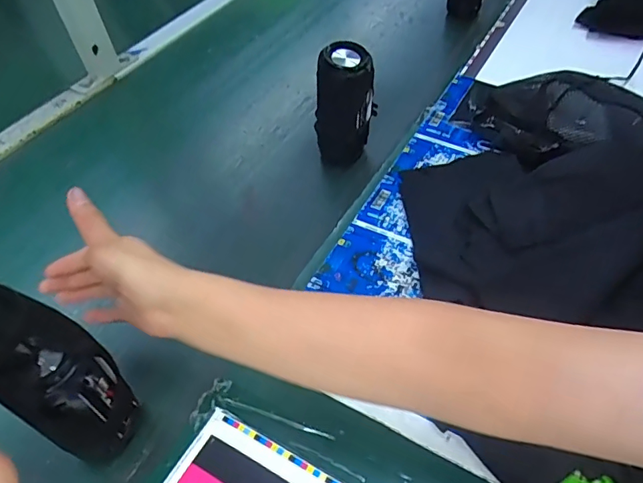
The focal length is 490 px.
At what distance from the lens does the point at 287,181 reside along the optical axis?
646 mm

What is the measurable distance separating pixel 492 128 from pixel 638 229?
253 millimetres

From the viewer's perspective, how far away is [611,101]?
1.873ft

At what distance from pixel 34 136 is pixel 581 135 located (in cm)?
73.9

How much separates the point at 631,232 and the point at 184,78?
28.54 inches

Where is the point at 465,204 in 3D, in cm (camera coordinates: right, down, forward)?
(15.4, -4.0, 52.0)

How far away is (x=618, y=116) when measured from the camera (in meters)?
0.565

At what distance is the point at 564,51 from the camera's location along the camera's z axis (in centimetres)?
81.7

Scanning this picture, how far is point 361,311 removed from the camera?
0.339m

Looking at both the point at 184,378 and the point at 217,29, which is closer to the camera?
the point at 184,378

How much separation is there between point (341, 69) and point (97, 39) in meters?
0.428

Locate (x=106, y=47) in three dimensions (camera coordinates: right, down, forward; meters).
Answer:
(-0.330, -0.297, 0.748)

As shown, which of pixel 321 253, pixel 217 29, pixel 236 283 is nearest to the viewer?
pixel 236 283

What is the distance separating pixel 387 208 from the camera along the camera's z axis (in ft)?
1.878

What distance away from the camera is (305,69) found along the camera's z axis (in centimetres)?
77.9

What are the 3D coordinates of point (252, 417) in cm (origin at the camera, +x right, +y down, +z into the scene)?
(-5.9, 15.2, 42.1)

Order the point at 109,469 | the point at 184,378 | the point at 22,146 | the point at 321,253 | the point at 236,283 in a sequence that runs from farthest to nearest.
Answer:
the point at 22,146, the point at 321,253, the point at 184,378, the point at 109,469, the point at 236,283

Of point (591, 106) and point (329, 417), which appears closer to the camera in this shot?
point (329, 417)

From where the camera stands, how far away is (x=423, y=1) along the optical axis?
2.937ft

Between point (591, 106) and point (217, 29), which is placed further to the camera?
point (217, 29)

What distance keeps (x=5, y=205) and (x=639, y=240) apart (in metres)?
0.707

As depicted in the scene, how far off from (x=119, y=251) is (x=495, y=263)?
33.4 centimetres

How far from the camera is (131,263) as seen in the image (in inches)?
14.03
